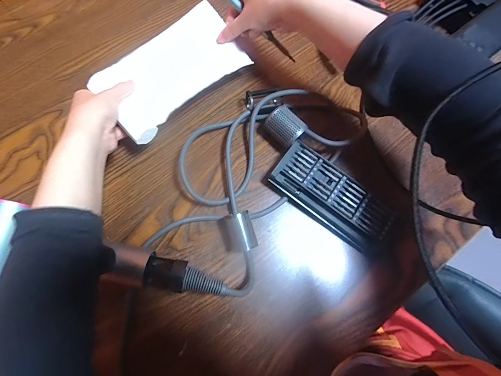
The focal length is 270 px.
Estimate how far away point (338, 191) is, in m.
0.32
